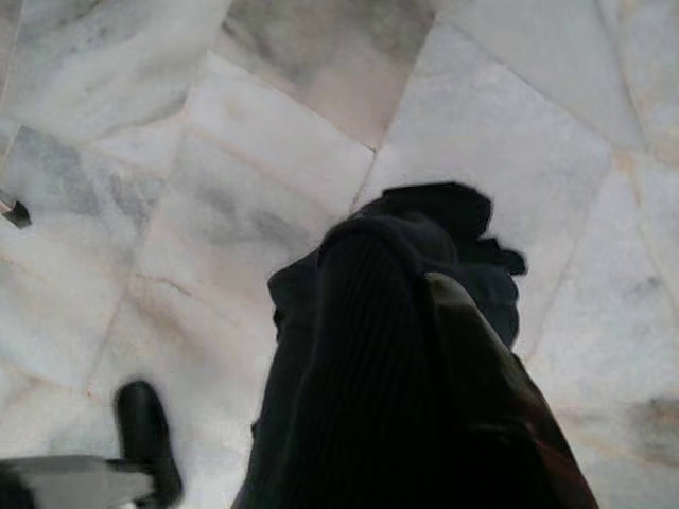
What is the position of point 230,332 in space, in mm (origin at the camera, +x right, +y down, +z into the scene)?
(-168, 126, 653)

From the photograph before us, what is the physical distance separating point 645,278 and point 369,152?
0.459m

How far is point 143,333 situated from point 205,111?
1.180 feet

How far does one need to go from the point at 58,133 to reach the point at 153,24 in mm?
231

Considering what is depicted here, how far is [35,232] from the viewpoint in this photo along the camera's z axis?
0.680 metres

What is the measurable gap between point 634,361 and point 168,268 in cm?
73.0

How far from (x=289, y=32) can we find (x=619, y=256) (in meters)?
0.611

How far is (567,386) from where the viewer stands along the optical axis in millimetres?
647

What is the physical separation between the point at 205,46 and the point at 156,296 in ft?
1.316

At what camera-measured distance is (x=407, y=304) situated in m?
0.077

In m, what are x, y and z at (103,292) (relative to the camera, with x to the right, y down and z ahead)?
(-0.374, 0.066, 0.669)

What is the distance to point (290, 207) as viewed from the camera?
2.138 feet

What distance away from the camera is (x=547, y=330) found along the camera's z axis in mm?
647

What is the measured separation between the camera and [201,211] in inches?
26.00

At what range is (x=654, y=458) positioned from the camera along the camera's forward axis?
644mm

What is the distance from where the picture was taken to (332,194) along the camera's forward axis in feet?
2.127

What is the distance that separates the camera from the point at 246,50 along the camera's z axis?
26.04 inches

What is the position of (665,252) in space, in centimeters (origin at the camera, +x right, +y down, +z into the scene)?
(49.2, 0.3, 63.9)
